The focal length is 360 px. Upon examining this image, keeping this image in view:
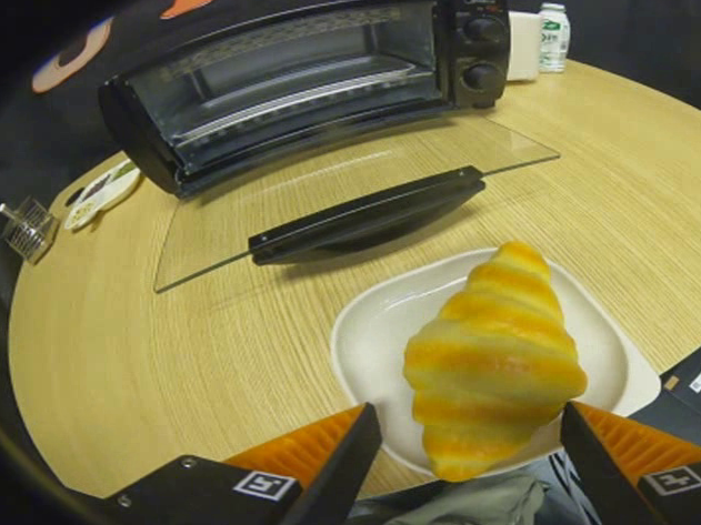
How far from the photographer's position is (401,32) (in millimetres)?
362

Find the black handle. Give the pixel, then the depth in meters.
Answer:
[366, 216], 0.218 meters

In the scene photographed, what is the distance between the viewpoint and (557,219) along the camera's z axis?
0.235 m

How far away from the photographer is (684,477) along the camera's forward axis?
0.044 meters

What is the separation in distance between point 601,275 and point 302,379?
0.209 metres

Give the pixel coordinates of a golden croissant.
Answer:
[491,363]

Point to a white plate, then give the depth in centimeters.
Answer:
(376,330), 22.0 centimeters

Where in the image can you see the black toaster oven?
[304,80]

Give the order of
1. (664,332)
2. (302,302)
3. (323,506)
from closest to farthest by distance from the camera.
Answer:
1. (323,506)
2. (664,332)
3. (302,302)

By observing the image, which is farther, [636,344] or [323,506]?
[636,344]

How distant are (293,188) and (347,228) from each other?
134 millimetres

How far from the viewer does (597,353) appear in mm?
164

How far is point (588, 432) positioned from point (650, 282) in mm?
159

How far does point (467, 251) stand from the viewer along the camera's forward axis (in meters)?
0.226

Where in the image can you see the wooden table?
(116, 374)

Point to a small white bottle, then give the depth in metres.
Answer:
(553, 36), 0.427 metres

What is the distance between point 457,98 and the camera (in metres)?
0.344

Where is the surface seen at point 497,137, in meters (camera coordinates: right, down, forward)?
(0.133, -0.145, 0.316)

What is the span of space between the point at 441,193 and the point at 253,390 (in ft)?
0.614

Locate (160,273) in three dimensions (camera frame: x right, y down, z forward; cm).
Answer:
(-18.7, 0.7, 31.5)

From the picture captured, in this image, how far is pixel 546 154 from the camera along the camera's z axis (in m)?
0.286

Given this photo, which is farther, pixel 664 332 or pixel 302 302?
pixel 302 302

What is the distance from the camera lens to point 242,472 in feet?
0.278
